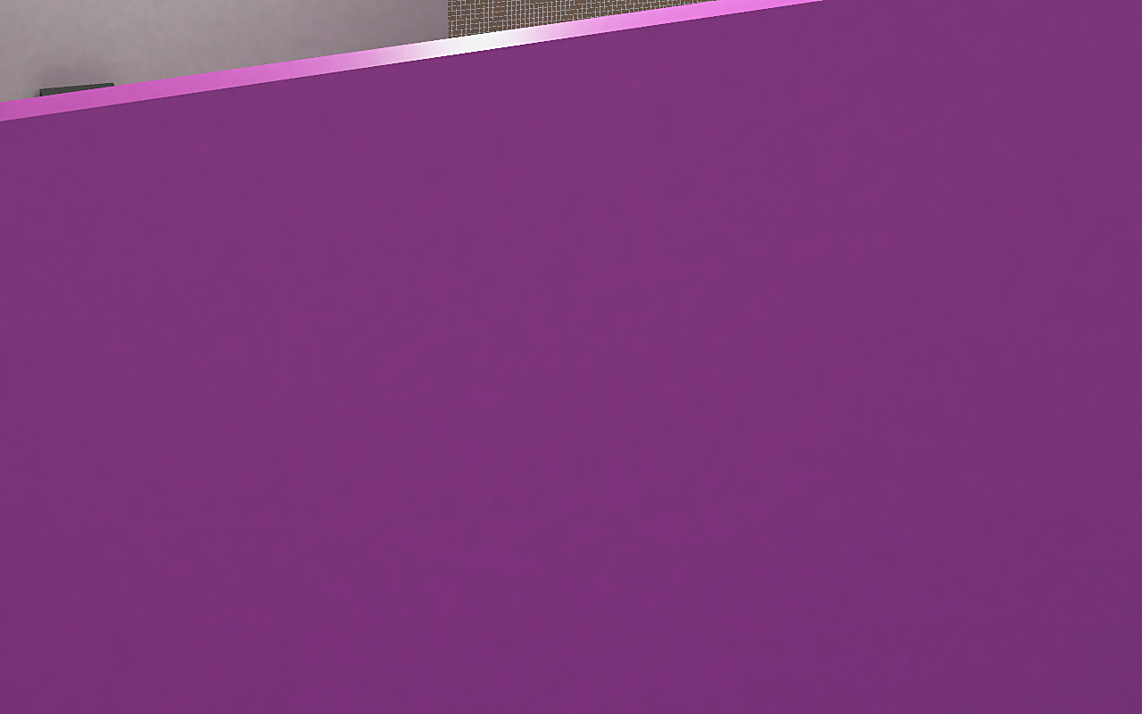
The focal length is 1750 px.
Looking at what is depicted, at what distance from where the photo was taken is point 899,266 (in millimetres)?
780

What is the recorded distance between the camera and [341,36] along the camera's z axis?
4.598 feet

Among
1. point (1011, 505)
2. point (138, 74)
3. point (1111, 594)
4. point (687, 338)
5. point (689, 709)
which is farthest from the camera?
point (138, 74)

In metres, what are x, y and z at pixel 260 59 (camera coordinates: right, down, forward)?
(-0.246, -0.236, 1.385)

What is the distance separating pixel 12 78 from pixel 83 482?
0.80 metres

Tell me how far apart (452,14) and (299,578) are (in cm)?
427.1

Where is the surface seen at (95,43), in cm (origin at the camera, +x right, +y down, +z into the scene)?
(-36.2, -23.9, 133.3)

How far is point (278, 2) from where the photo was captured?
1.37 metres

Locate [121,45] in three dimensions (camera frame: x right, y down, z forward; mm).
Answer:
(-344, -239, 1341)

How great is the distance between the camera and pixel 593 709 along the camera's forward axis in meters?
0.78

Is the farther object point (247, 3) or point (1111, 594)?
point (247, 3)

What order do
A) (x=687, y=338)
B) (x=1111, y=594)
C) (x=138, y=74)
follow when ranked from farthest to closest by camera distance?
(x=138, y=74) → (x=1111, y=594) → (x=687, y=338)

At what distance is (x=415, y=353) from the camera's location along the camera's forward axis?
25.88 inches

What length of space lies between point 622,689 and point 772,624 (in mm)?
85

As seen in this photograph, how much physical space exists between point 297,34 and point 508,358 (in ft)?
2.54

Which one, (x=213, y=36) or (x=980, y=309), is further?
(x=213, y=36)

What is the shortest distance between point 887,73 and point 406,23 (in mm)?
749

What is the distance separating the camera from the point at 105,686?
63.9 cm

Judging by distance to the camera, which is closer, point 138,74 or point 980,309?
point 980,309

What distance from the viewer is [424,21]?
1422mm

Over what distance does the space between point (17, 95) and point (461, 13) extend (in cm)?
357.1

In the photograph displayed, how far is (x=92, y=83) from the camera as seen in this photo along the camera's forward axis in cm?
134.4

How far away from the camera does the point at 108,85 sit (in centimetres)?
134.1
